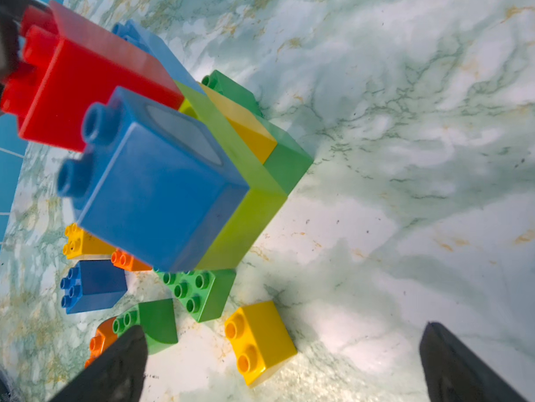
**Question:** how far left right up down to get on the small blue brick located at column 156, row 187
[centimetres] Round it. Return JSON. Use signs: + is left and down.
**Answer:** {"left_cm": 3, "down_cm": -5}

**Question:** Does the end effector need a leftward or rightward shift to align with the small green brick located at column 200, row 289? Return JSON.
**Answer:** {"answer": "left"}

**Question:** Along the approach axis only, how far from the fingertips to the small green brick located at column 200, row 289, in centimetres? Round it. Return JSON.
**Answer:** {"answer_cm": 7}

